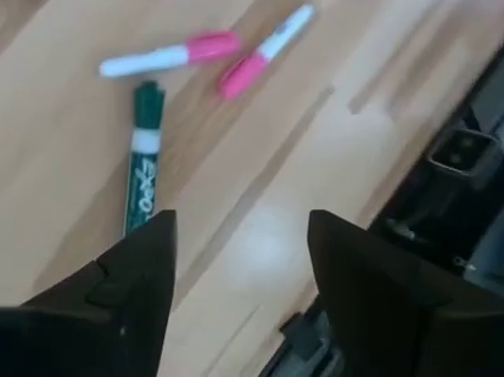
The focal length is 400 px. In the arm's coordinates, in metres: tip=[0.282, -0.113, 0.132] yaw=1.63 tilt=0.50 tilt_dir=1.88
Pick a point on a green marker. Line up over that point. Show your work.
Green marker: at (143, 176)
Spot straight below the gripper: (115, 145)
Gap right in the picture ≈ 0.012 m
Gap up in the picture ≈ -0.018 m
Picture right, in the arm's axes = (cos(yaw), sin(yaw)) = (cos(1.63), sin(1.63)) = (-0.059, 0.998)
Picture up, in the arm's axes = (-sin(yaw), cos(yaw)) = (-0.998, -0.059)
Move = gap right × picture right + gap up × picture up = 0.012 × (-0.059, 0.998) + (-0.018) × (-0.998, -0.059) = (0.017, 0.013) m
Goal = tip + move = (0.282, -0.113) + (0.017, 0.013) = (0.299, -0.100) m
Length of the move = √(0.017² + 0.013²) = 0.021 m
Lined up before the move (within 0.02 m)? 0.021 ≥ 0.02, so no
